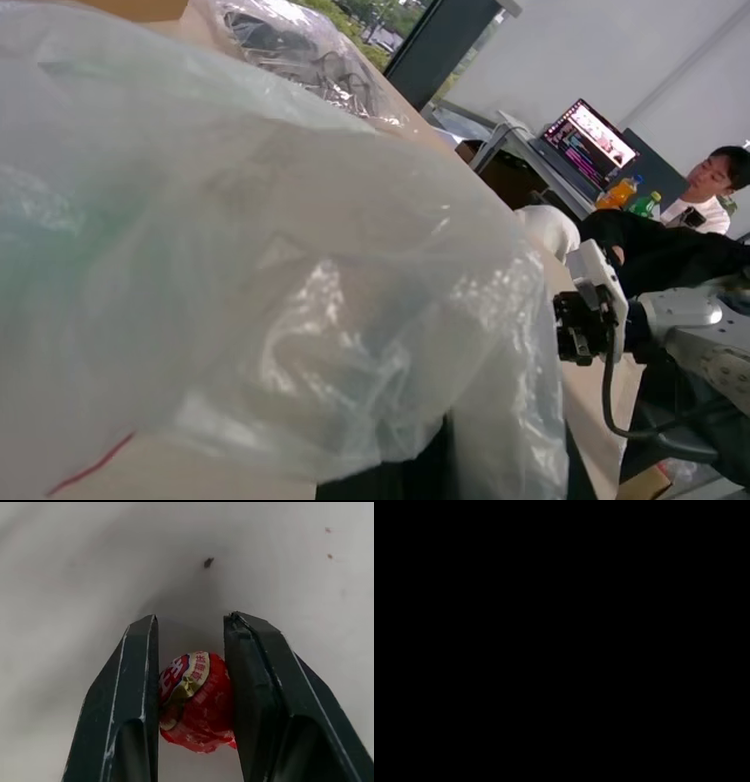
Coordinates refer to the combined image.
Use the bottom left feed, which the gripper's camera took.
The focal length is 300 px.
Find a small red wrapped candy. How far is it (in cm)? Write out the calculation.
Pixel: (193, 702)
Edges: (192, 653), (198, 752)
Span in pixels = √((198 - 192)² + (752 - 653)²) = 99 px
Physical span ≈ 2.9 cm
Depth = focal length · physical span / span in pixels = 300 · 2.9 / 99 = 8.8 cm
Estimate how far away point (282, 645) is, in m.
0.07
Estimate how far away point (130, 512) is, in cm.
10.8
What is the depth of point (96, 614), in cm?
10.4
